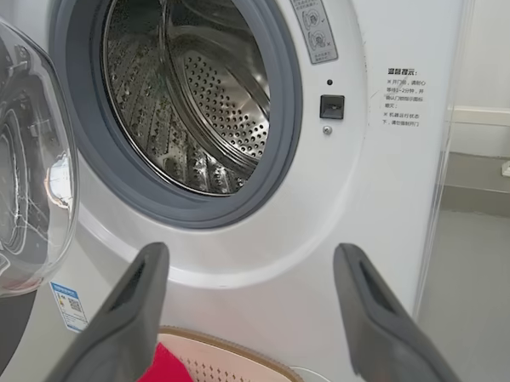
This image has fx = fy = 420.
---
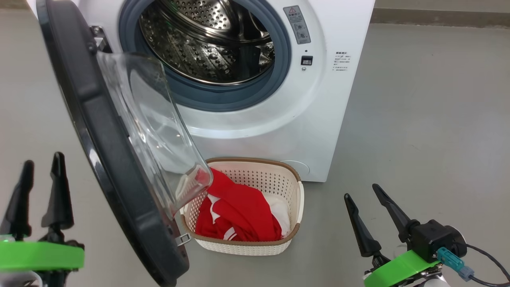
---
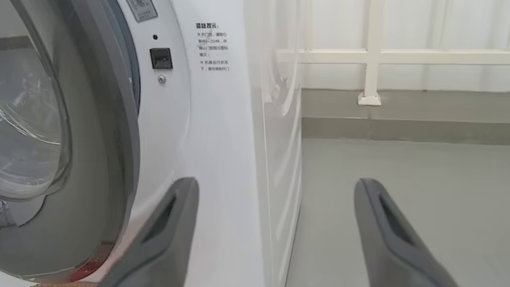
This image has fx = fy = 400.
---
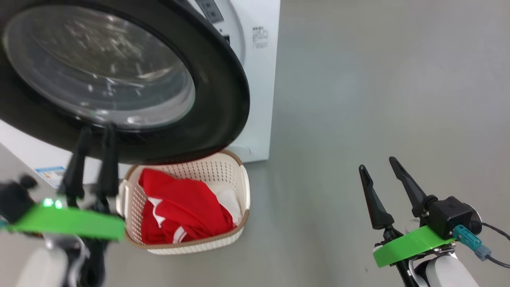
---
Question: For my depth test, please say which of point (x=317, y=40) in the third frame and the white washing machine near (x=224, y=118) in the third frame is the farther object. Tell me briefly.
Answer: Looks like point (x=317, y=40) in the third frame.

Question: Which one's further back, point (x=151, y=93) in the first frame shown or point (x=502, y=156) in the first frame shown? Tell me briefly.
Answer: Farther: point (x=502, y=156) in the first frame shown

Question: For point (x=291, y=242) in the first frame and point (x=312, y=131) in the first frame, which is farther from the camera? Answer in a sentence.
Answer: The farther one is point (x=291, y=242) in the first frame.

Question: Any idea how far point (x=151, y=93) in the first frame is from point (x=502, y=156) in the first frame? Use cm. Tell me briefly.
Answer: 90.7 centimetres

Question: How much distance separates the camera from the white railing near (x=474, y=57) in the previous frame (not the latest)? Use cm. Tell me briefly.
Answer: Roughly 106.7 centimetres.

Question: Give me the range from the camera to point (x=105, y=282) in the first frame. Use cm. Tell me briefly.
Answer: 61.8 centimetres, roughly.

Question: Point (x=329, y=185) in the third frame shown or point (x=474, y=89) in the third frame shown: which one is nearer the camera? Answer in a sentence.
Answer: Point (x=329, y=185) in the third frame shown is the nearer one.

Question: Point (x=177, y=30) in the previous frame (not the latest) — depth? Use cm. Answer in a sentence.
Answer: It's about 37.9 centimetres away.

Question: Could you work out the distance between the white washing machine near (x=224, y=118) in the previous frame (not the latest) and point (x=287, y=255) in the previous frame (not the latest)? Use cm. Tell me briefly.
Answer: Close to 36.4 centimetres.

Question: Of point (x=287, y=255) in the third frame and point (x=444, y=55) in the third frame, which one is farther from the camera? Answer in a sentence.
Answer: It would be point (x=444, y=55) in the third frame.

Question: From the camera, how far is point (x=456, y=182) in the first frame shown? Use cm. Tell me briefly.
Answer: 103.2 centimetres.

